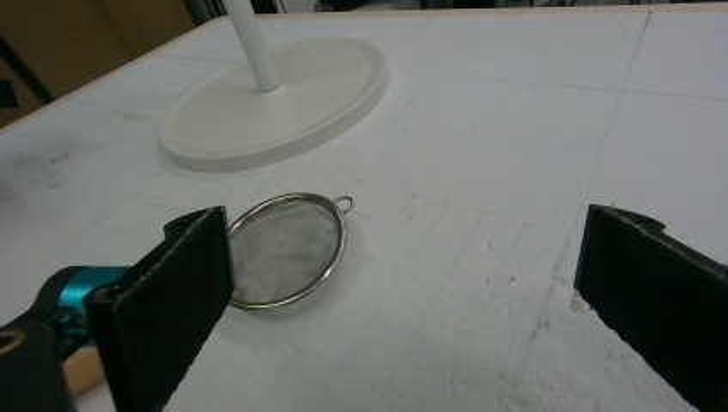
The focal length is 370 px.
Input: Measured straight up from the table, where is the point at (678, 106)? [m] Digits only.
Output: 0.000
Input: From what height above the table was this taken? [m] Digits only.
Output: 0.140
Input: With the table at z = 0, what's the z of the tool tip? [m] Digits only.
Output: 0.058
